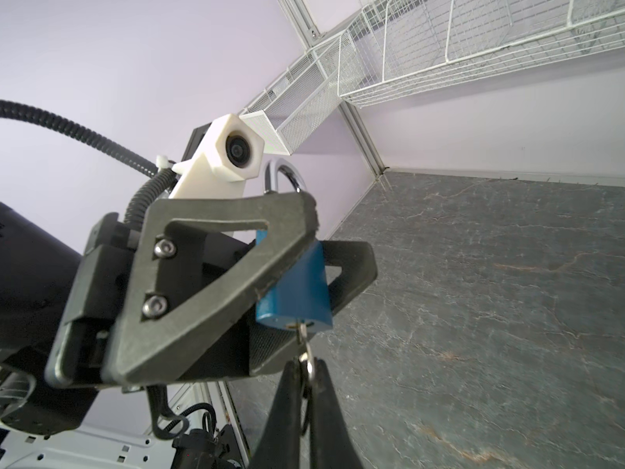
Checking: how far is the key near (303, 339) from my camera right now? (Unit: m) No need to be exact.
0.10 metres
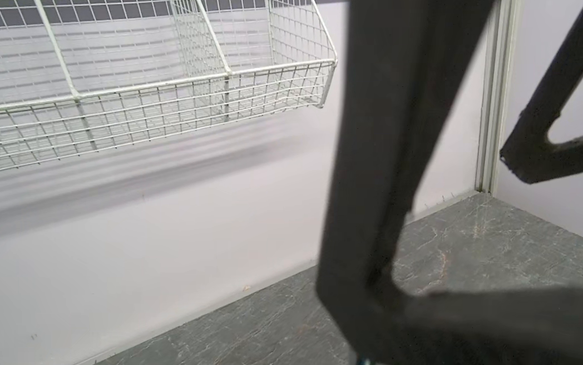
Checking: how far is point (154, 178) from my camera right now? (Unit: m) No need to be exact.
0.53 metres
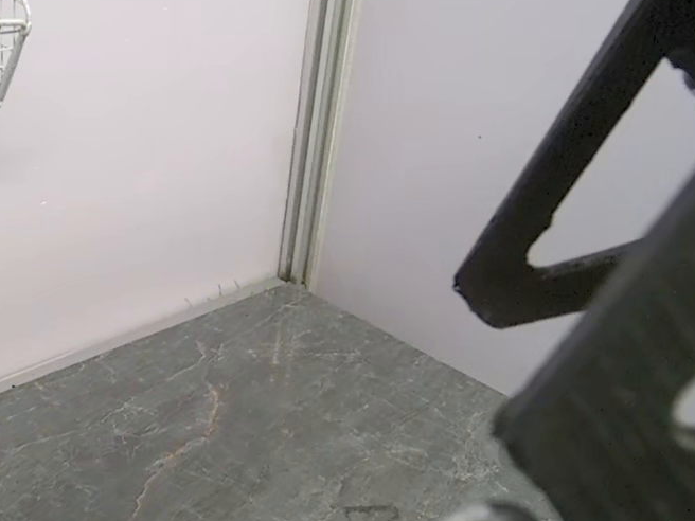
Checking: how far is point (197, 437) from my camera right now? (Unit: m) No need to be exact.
0.56 metres
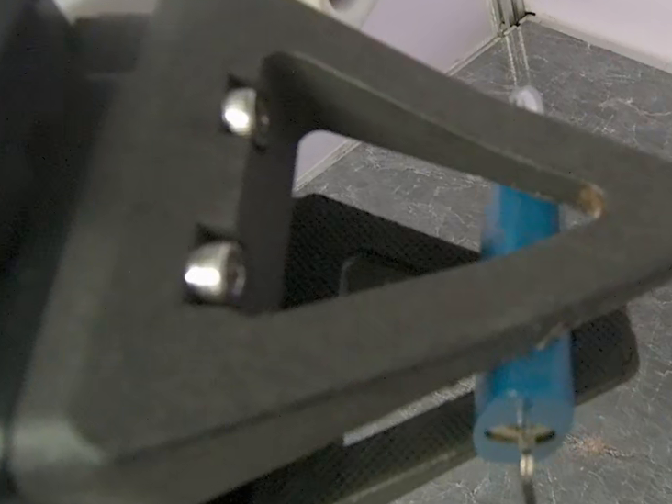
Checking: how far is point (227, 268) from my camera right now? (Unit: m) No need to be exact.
0.07 metres
